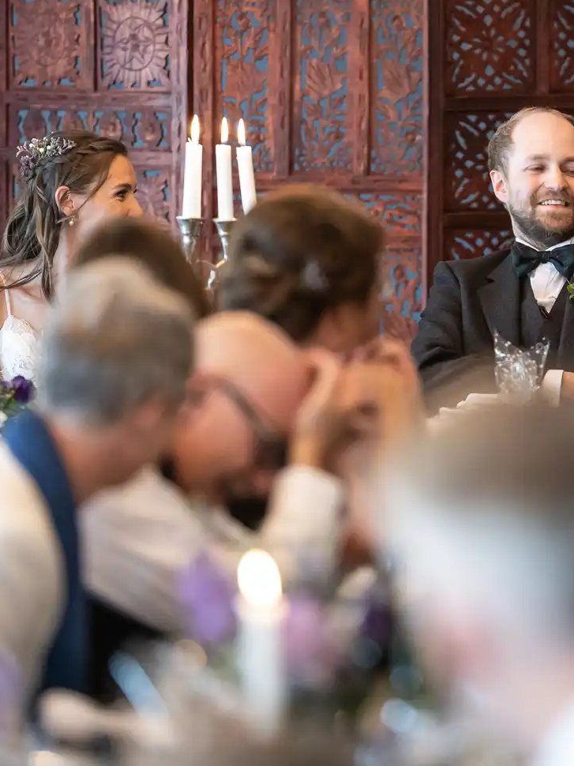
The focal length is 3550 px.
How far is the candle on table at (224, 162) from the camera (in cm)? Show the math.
Edges: (224, 115), (225, 222)
True size: about 26.6 cm
Size in pixels = sqrt((225 - 224)^2 + (222 - 115)^2) = 107 px
Depth = focal length * true size / size in pixels = 3550 * 26.6 / 107 = 882.5 cm
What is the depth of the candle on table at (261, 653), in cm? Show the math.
Edges: (259, 549), (262, 727)
True size: about 14.1 cm
Size in pixels = sqrt((262 - 259)^2 + (727 - 549)^2) = 178 px
Depth = focal length * true size / size in pixels = 3550 * 14.1 / 178 = 281.2 cm
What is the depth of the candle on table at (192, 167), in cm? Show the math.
Edges: (198, 116), (190, 218)
True size: about 22.7 cm
Size in pixels = sqrt((198 - 190)^2 + (218 - 116)^2) = 102 px
Depth = focal length * true size / size in pixels = 3550 * 22.7 / 102 = 790.0 cm
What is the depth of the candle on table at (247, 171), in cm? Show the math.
Edges: (240, 118), (250, 211)
True size: about 21.1 cm
Size in pixels = sqrt((250 - 240)^2 + (211 - 118)^2) = 94 px
Depth = focal length * true size / size in pixels = 3550 * 21.1 / 94 = 796.9 cm
